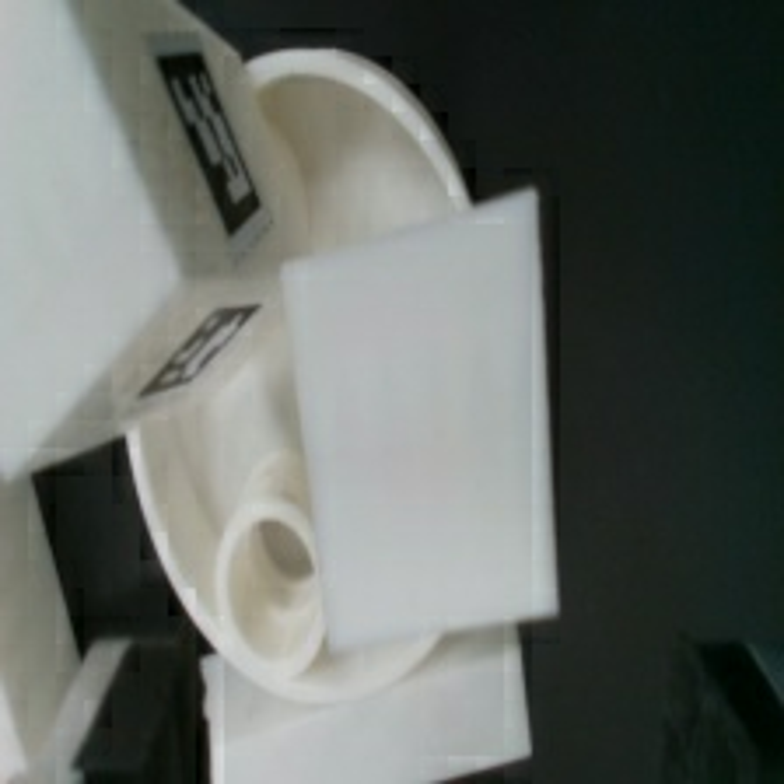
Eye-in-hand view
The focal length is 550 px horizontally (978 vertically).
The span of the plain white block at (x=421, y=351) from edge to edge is 3.3 cm.
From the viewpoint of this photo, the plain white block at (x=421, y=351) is 7.6 cm away.
